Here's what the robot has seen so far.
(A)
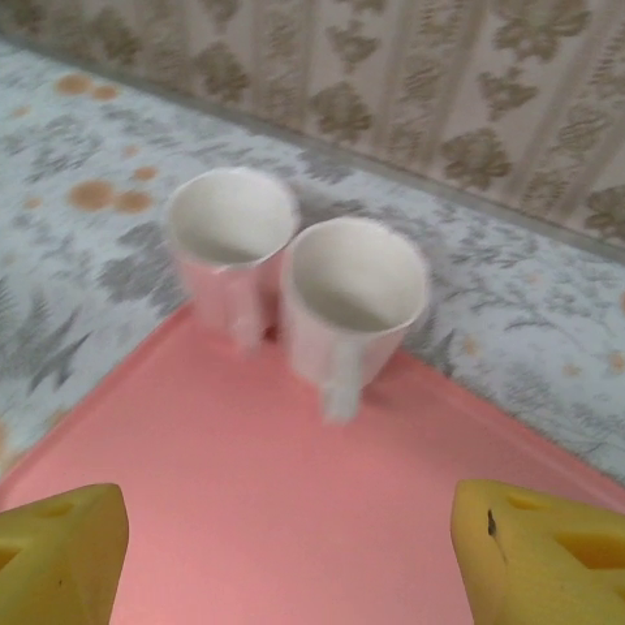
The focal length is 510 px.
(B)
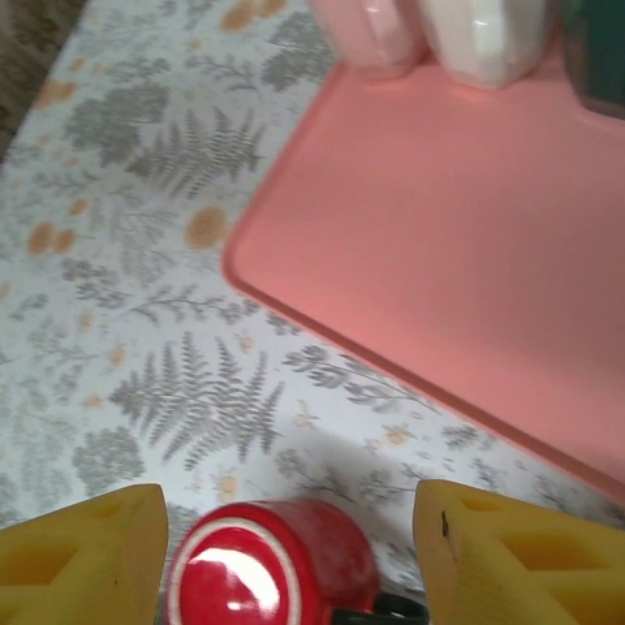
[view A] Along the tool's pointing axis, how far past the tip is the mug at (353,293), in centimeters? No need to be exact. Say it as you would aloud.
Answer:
Twenty-three centimetres
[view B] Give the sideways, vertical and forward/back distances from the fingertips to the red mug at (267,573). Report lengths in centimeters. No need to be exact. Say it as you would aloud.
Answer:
One centimetre left, then thirteen centimetres down, then eight centimetres forward
